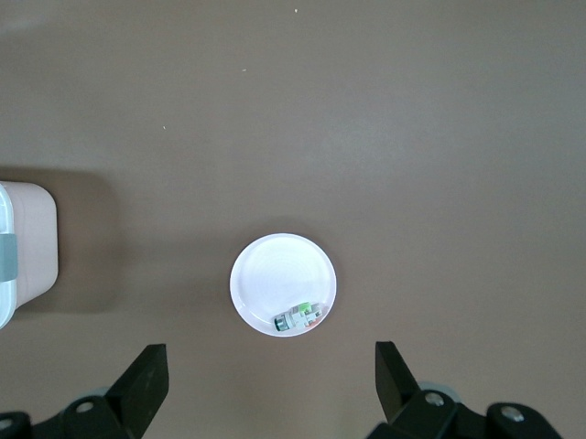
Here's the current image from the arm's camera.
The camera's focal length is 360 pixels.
The 3D distance between the spot at (168,251) and the spot at (205,411) comes to 310 mm.
From the viewpoint of this photo, the spot at (375,182) is 611 mm away.
From the viewpoint of this photo, the spot at (492,107) is 595 mm away.
From the look of it, the spot at (205,411) is 659 mm from the camera.
